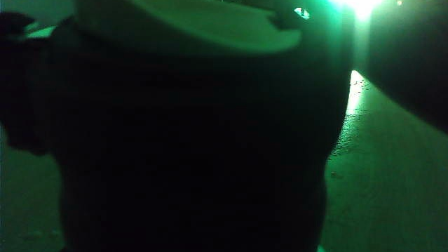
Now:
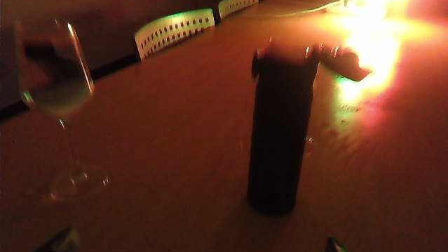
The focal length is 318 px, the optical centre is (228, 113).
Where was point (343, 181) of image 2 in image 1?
out of view
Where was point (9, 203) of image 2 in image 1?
out of view
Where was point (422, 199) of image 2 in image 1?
out of view
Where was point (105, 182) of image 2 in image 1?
out of view
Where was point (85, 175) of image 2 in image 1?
out of view
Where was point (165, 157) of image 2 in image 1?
out of view
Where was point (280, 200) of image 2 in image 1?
out of view
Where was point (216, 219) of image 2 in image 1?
out of view
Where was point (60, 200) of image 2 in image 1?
out of view
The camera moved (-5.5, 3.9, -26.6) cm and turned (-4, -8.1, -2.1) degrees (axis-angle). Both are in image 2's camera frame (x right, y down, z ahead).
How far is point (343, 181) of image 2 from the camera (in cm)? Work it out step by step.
Same point in image 1: out of view, so can't triangulate
Depth by eye: about 47.4 cm
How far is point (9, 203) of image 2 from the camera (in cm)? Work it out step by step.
Same point in image 1: out of view, so can't triangulate
Depth by eye: about 41.9 cm
